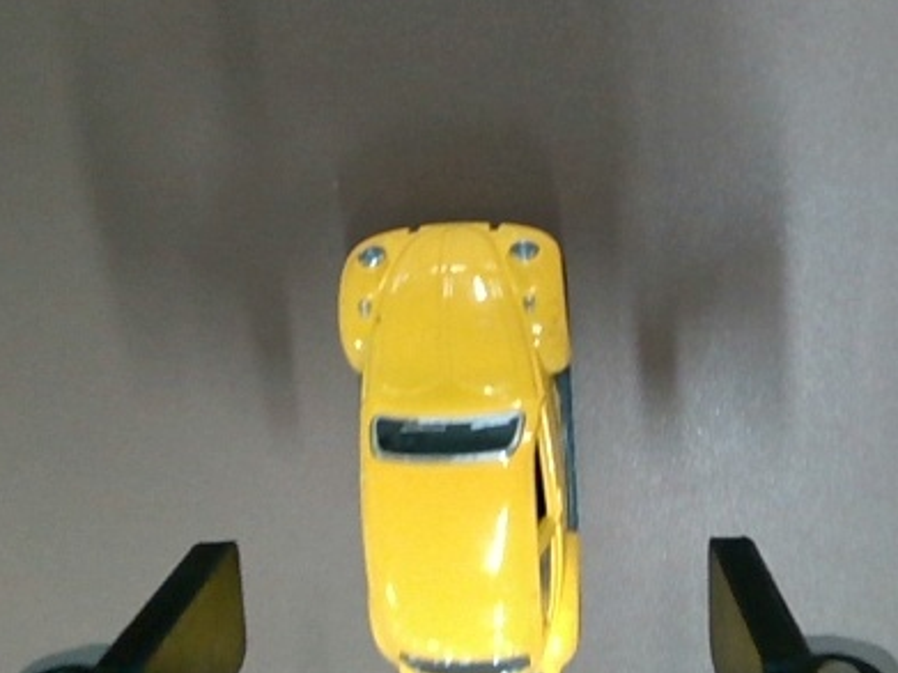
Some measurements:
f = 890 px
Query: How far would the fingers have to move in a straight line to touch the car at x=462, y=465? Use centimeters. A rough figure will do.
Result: approximately 3 centimeters
